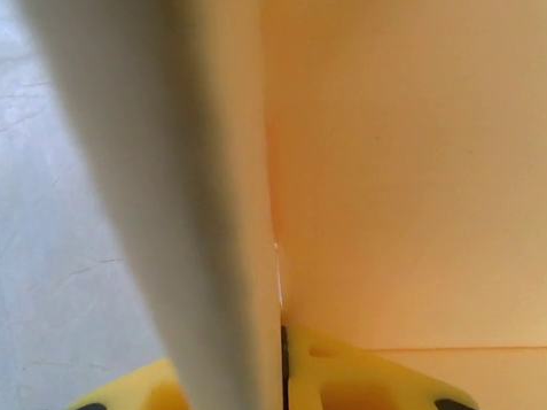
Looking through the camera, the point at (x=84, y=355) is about 10.5 centimetres away.
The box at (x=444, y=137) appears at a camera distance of 9.0 centimetres.
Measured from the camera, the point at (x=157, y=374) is 7.1 centimetres away.
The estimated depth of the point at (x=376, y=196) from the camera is 9.5 centimetres.
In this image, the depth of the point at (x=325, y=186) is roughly 9.4 centimetres.
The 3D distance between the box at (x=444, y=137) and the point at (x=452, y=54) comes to 1.6 centimetres.
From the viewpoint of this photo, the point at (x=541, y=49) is 8.2 centimetres away.
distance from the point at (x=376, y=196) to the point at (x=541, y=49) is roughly 4.1 centimetres
